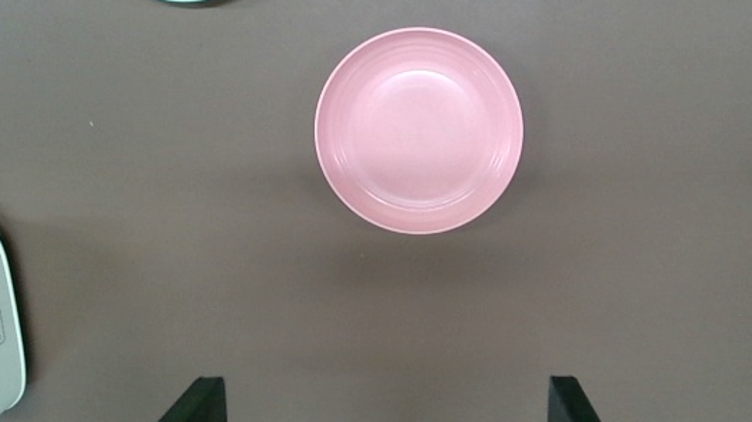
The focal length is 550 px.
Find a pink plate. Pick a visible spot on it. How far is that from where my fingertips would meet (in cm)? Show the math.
Where the fingertips would meet: pixel (389, 389), depth ≈ 16.4 cm
Pink plate: pixel (416, 116), depth ≈ 53.6 cm
Ahead = object depth - fingertip depth = 53.6 - 16.4 = 37.2 cm
Right of the fingertips ≈ 0.4 cm
Down from the fingertips ≈ -12.7 cm
Distance = sqrt(ahead^2 + right^2 + down^2) = sqrt(37.2^2 + 0.4^2 + (-12.7)^2) = 39.3 cm
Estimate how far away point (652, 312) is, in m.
0.584
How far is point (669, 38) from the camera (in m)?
0.521
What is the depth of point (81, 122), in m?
0.541
